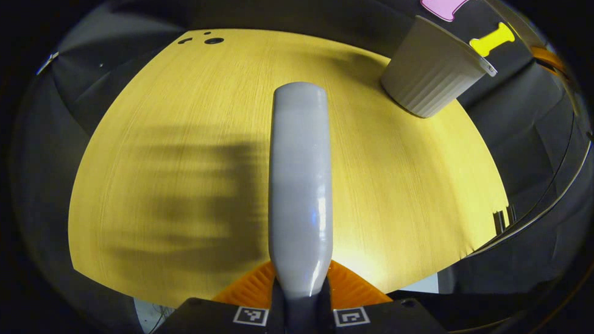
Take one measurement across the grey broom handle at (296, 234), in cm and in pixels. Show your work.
True size ≈ 3.3 cm
Edges: (269, 234), (332, 234)
Apparent size = 332 - 269 = 63 px
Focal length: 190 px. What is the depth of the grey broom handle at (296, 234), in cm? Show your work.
Depth = focal length * true size / apparent size = 190 * 3.3 / 63 = 10.0 cm
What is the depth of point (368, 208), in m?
0.178
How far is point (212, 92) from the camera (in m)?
0.193
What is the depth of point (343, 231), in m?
0.162
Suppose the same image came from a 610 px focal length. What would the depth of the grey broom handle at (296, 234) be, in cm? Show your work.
Depth = focal length * true size / apparent size = 610 * 3.3 / 63 = 32.0 cm
